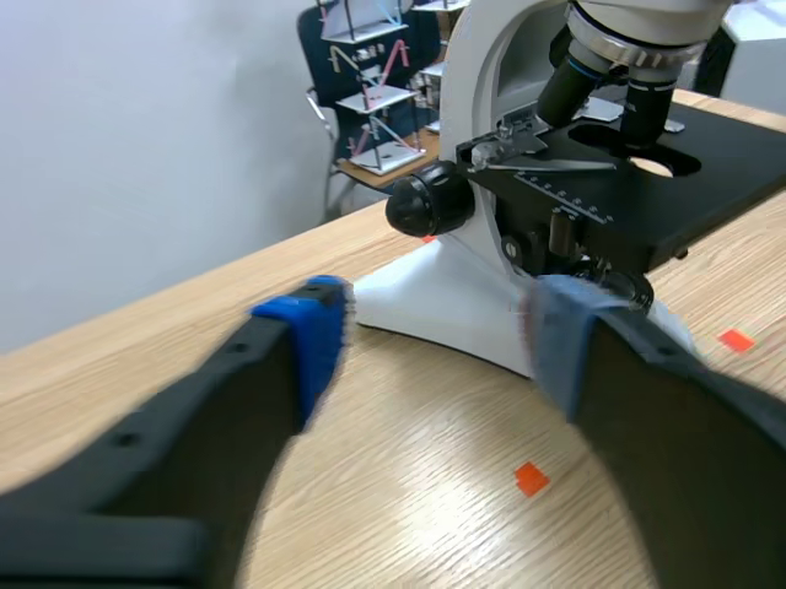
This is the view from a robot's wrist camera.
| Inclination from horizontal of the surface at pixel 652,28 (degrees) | 73 degrees |
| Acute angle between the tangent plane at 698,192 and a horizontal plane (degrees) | 2 degrees |
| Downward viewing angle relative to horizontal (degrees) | 40 degrees |
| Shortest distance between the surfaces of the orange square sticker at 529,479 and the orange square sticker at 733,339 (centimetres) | 20 cm |
